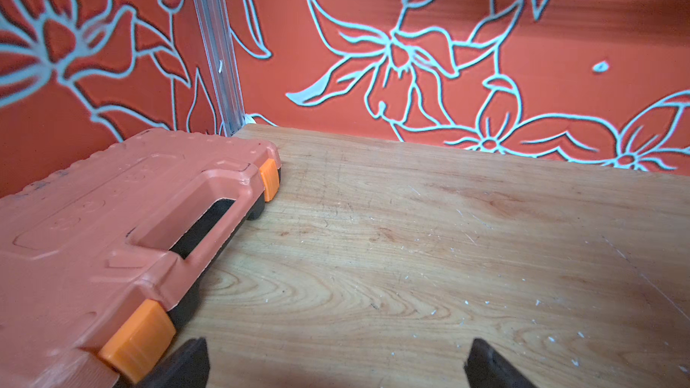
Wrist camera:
[request] How far does the camera sit from the orange tool case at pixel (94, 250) (cm)? Reply in plain English.
[reply] The distance between the lens and the orange tool case is 18.0 centimetres.
[request] gripper to the orange tool case: go left or go right? Reply in plain English.
[reply] To bring the tool in line with the orange tool case, nudge it left.
